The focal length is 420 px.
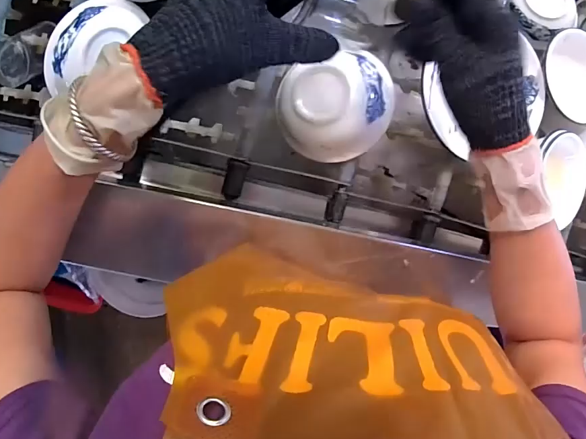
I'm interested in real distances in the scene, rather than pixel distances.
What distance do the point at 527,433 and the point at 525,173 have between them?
0.568 feet

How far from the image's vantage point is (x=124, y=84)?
0.197 m

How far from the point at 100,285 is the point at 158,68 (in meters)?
0.870

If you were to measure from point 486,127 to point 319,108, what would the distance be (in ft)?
0.478

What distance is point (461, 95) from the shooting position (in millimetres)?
240

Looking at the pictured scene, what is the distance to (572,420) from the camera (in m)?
0.199

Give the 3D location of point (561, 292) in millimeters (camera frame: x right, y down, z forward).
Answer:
(218, 59, 283)

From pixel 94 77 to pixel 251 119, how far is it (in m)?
0.172

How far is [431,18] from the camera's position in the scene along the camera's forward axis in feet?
0.778

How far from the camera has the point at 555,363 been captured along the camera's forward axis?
0.265 m

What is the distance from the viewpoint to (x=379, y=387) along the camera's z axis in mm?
189

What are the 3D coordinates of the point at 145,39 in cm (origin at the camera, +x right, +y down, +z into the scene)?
(-8.4, -9.6, 20.0)

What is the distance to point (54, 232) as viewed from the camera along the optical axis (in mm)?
253

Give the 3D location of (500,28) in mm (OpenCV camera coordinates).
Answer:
(124, -126, 219)

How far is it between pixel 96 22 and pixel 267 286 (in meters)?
0.260

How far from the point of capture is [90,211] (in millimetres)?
372

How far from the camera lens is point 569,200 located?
1.318 feet
